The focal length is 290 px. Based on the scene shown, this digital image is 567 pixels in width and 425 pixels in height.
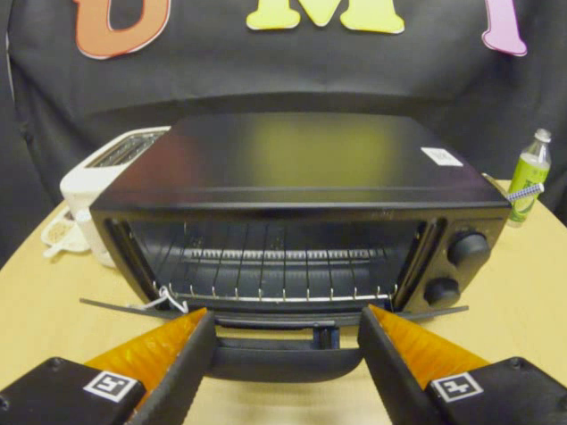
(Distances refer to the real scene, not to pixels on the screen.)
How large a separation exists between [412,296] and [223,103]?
56.8 centimetres

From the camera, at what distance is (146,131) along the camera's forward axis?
1.462 feet

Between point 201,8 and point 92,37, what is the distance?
1.001 feet

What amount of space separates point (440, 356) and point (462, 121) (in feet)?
2.376

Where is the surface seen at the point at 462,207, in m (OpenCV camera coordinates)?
(0.126, -0.003, 0.175)

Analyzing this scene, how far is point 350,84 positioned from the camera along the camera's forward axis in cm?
56.4

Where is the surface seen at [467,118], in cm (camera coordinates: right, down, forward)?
(47.1, -27.5, 58.9)

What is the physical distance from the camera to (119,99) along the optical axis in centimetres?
56.6

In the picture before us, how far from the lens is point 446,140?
63.0 centimetres

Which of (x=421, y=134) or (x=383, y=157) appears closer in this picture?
(x=383, y=157)

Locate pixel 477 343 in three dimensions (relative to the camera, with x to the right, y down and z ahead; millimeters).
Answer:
(231, 184, 251)

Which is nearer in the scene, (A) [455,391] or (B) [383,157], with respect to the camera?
(A) [455,391]

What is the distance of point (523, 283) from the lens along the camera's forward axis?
310 millimetres

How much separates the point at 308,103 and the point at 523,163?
1.522ft

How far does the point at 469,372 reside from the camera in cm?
6.6

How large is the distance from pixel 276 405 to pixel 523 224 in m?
0.561

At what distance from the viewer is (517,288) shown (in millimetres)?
305

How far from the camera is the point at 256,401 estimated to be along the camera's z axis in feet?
0.736

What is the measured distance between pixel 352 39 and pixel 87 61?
0.654 meters

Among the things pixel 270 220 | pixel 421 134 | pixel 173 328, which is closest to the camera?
pixel 173 328

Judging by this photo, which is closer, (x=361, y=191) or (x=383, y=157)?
(x=361, y=191)

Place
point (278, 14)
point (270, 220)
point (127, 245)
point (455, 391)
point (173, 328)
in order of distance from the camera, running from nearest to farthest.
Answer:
point (455, 391) → point (173, 328) → point (270, 220) → point (127, 245) → point (278, 14)

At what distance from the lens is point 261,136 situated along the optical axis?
28.0 centimetres
